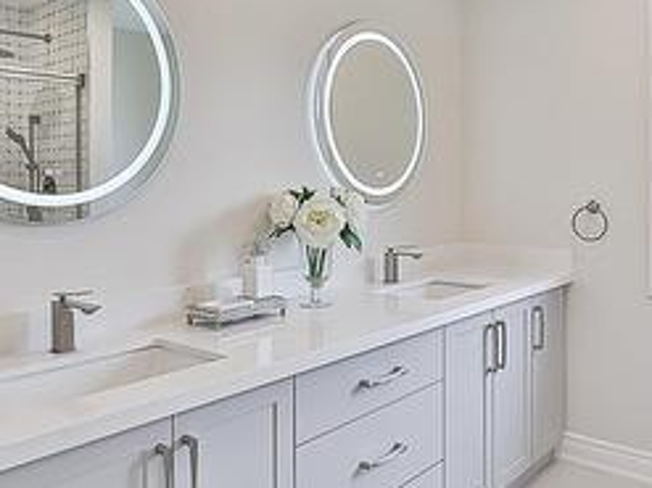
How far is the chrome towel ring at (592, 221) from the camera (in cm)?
279.9
